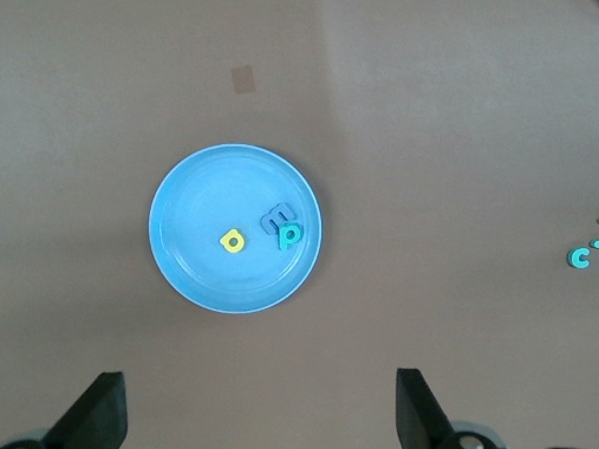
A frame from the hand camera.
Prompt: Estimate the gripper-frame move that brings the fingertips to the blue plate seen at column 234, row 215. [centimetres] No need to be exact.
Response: Head 6 centimeters to the left, 2 centimeters up and 38 centimeters forward.

